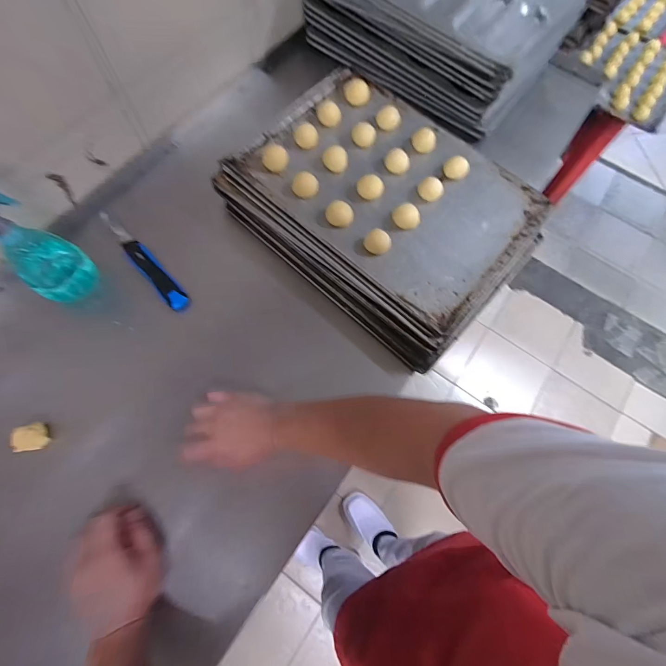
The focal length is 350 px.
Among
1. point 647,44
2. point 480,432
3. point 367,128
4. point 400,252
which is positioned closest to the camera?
point 480,432

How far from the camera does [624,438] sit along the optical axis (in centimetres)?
139.0

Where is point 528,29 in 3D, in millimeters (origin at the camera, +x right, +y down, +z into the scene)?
(332, -516, 589)

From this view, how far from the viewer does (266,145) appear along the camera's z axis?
59.1cm

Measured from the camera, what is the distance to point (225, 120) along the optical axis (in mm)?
715

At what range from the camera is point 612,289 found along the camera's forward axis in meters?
1.690

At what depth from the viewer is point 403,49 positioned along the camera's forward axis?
67.0 cm

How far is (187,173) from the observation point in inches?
27.83

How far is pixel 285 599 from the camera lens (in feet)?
3.775

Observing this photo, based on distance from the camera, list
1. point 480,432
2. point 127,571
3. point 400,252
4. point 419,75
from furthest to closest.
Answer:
point 419,75, point 400,252, point 127,571, point 480,432

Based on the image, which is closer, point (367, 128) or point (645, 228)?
point (367, 128)

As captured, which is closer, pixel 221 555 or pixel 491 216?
pixel 221 555

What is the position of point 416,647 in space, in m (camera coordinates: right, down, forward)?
(0.105, 0.397, 0.438)

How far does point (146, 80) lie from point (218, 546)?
711 mm

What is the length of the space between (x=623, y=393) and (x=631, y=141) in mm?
1493

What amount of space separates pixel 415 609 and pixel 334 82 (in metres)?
0.884

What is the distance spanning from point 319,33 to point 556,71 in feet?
1.779

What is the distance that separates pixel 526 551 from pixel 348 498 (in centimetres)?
114.2

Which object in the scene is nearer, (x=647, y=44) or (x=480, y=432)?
(x=480, y=432)

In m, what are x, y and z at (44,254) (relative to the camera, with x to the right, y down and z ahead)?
(-0.416, -0.113, 0.499)

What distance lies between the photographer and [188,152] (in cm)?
69.3

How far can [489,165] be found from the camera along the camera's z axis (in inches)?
24.16

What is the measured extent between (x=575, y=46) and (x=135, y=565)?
1643 mm
